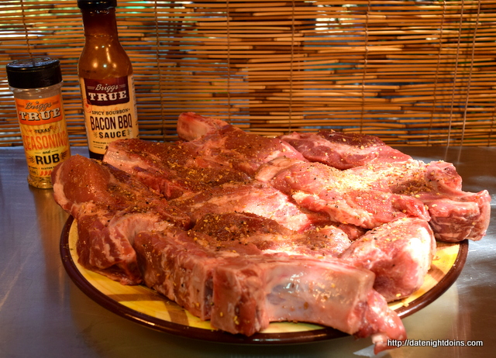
<question>At what distance from the camera does the bottle label at pixel [43, 133] appear?
A: 46.7 inches B: 30.3 inches C: 19.6 inches</question>
<answer>B</answer>
<question>At what distance from the camera does the spice shaker bottle at pixel [40, 116] appear?
A: 43.6 inches B: 29.9 inches</question>
<answer>B</answer>
<question>At what distance from the camera does the marbled raw meat at pixel [263, 283] appear?
A: 21.4 inches B: 12.2 inches</question>
<answer>A</answer>
<question>At what distance from the camera does the bottle cap at pixel [34, 73] appear?
A: 42.5 inches B: 29.0 inches</question>
<answer>B</answer>
<question>I'm curious how wide the bottle label at pixel [43, 133] is.
A: 1.9 inches B: 0.9 inches C: 3.8 inches D: 0.4 inches</question>
<answer>A</answer>
<question>how wide would u say the spice shaker bottle at pixel [40, 116] is
A: 1.2 inches B: 1.8 inches</question>
<answer>B</answer>
<question>If you measured the longest edge of the marbled raw meat at pixel [263, 283] and of the spice shaker bottle at pixel [40, 116], which would be greater?
A: the marbled raw meat B: the spice shaker bottle</question>
<answer>A</answer>
<question>Longest visible extent of the bottle cap at pixel [34, 73]?
A: 4.4 inches B: 6.5 inches C: 2.1 inches D: 3.0 inches</question>
<answer>C</answer>
